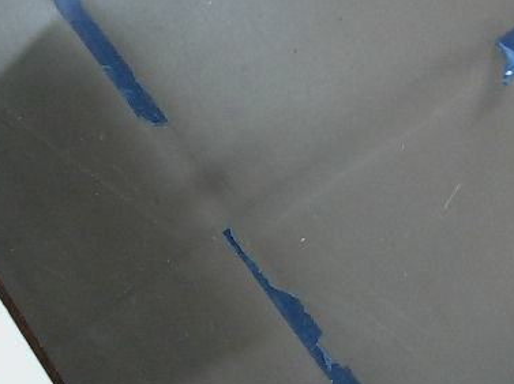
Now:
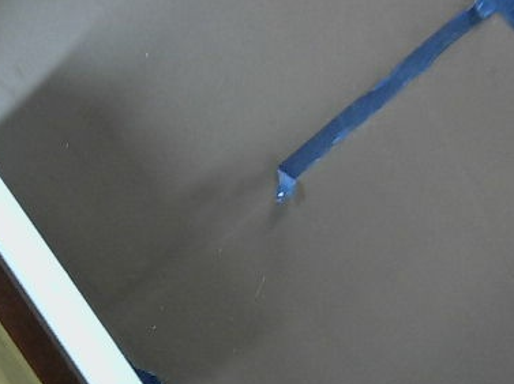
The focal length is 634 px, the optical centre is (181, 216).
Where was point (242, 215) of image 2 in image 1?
[438, 103]
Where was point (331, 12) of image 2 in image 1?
out of view
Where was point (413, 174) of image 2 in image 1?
out of view
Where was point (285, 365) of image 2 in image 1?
[472, 297]
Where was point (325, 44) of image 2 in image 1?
out of view
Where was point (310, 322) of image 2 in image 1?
[513, 245]
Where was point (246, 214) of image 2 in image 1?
[444, 101]
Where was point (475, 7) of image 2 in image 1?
out of view
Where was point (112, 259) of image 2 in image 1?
[256, 151]
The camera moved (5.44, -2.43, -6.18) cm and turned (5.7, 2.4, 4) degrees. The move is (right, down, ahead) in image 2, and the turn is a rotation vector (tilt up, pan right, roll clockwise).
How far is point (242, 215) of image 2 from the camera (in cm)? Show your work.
Match in image 1: (438, 103)
Lens distortion: small
Without the rotation = (438, 103) rotated by (-5.7, -2.4, -4) degrees = (398, 152)
Shift in x = 398 - 242 = 156 px
Pixels from centre = 398 - 181 = 217 px
Depth = (focal length × move right - pixels from centre × move ahead) / shift = (634 × 5.44 - 217 × (-6.18)) / 156 = (3448.96 - (-1341.06)) / 156 = 4790.02 / 156 = 30.7 cm
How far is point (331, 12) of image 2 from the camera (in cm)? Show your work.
Match in image 1: out of view, so can't triangulate
Depth by eye ≈ 28.4 cm
